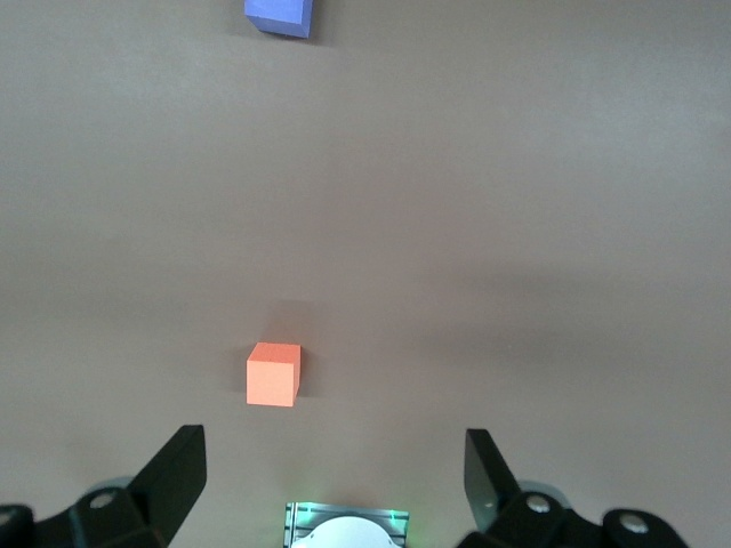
Moving 10 cm along the pointing direction, do the gripper's fingertips overshoot the blue block at [288, 17]? Yes or no?
=> No.
In the frame, which way do you look from the orange block at [272, 364] to find the blue block at [288, 17]: down or up?
=> up
right or left: gripper position relative to the blue block at [288, 17] in the photo?
=> right
which side of the image does the orange block at [272, 364] need to move toward to line up with the gripper?
=> right
If we drive the gripper forward 20 cm, do the fingertips go past the point where they'd be even with the orange block at [272, 364]? Yes or no?
=> No.
